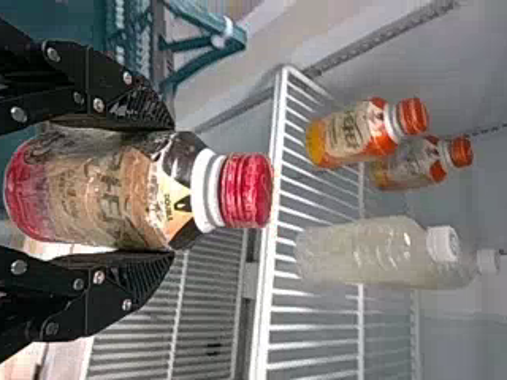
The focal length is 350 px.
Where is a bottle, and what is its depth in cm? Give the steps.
Location: (357, 135)
Endpoints: (307, 153), (425, 109)
Size in the image = √((425 − 307)² + (153 − 109)²) = 126 px
Real size ≈ 13.3 cm
Distance = focal length × real size ÷ size in the image = 350 × 13.3 ÷ 126 = 36.9 cm
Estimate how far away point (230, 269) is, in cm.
89.0
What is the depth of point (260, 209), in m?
0.173
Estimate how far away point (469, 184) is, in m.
0.560
